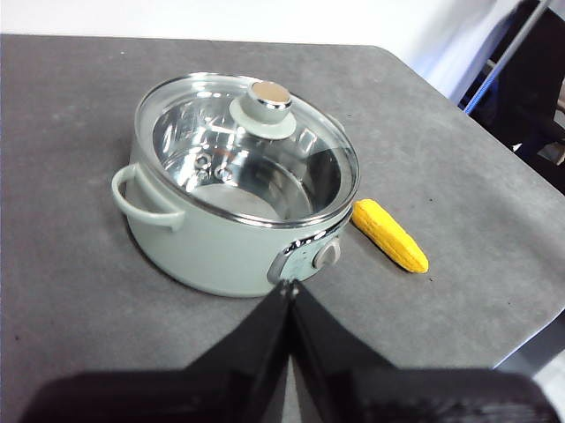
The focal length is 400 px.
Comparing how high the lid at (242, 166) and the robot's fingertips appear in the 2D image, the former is higher.
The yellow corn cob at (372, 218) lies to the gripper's right.
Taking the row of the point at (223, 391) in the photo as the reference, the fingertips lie above it.
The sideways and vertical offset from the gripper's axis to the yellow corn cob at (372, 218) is 11.5 cm right and 13.0 cm down.
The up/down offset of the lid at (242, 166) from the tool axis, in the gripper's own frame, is 5.7 cm down.
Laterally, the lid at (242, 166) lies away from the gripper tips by 6.1 cm left.
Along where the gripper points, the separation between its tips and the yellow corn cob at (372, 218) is 40.2 cm.
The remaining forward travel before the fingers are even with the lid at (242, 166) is 39.8 cm.
